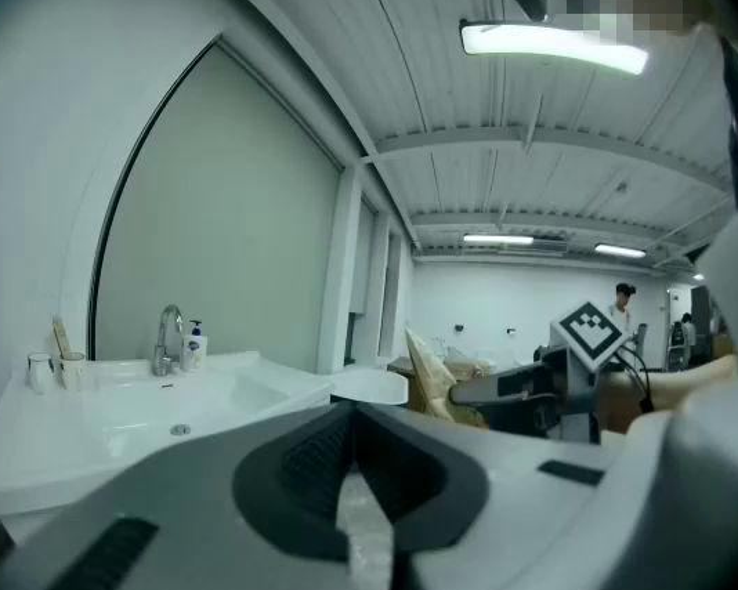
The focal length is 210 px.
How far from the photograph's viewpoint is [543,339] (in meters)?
3.46

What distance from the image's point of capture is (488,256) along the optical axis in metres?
3.85

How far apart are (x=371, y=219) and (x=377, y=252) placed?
1.555 feet

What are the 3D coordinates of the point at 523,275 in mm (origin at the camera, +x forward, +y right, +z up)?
(3787, 3166, 407)

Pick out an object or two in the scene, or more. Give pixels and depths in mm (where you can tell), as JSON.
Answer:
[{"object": "packet", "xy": [426, 377], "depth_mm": 226}, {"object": "counter", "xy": [46, 433]}]

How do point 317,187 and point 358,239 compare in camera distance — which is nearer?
point 317,187

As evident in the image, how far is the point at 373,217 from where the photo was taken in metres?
2.86

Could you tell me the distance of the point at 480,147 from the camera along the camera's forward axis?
160.5 centimetres

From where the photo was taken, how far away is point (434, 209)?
10.562ft

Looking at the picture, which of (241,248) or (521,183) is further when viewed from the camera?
(521,183)

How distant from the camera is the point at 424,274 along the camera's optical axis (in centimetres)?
441.5

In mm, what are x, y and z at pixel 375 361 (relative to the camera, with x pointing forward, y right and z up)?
(2533, 83, -831)

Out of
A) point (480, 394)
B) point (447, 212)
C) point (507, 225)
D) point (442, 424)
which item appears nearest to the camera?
point (442, 424)

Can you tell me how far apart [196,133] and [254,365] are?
1.21 m

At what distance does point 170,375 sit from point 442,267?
4.51m

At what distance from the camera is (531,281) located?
12.192 feet

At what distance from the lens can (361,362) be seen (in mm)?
2563

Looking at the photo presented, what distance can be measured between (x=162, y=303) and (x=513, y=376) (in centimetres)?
111.6
